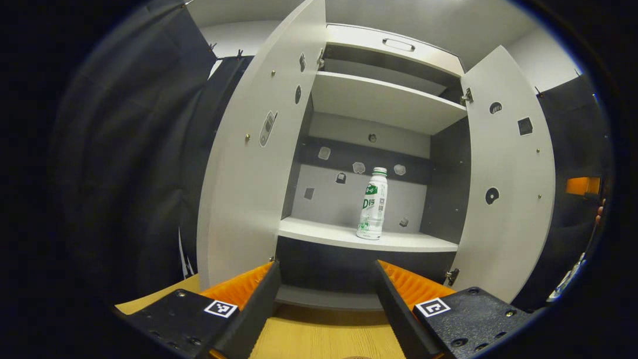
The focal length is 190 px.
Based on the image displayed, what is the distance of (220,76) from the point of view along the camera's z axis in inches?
37.62

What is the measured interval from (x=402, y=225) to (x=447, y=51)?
82.5 centimetres

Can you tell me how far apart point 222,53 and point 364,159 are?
4.737 feet

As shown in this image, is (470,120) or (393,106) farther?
(393,106)

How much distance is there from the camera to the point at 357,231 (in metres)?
0.475

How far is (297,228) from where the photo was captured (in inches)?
18.20

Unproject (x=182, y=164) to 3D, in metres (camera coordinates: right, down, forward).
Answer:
(-0.699, -0.079, 0.776)

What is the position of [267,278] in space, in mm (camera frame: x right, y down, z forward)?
(-39, 83, 118)

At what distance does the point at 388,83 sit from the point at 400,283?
20.93 inches

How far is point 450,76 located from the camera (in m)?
0.436

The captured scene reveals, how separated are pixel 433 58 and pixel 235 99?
67.3 centimetres

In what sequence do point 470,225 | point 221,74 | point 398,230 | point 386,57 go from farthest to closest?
point 221,74
point 398,230
point 386,57
point 470,225

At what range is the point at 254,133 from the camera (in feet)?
0.651

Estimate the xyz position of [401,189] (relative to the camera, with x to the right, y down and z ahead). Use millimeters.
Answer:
(318, 47, 678)

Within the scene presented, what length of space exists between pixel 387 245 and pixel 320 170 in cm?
39.1

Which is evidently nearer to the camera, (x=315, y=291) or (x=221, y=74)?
(x=315, y=291)

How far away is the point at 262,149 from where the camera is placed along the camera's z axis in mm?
232

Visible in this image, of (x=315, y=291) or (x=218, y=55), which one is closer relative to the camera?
(x=315, y=291)

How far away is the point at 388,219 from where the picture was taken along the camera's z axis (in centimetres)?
67.3

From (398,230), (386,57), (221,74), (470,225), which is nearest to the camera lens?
(470,225)

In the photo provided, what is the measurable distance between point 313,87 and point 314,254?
26.35 inches

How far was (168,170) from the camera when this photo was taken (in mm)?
678

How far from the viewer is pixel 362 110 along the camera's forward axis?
62.6 centimetres
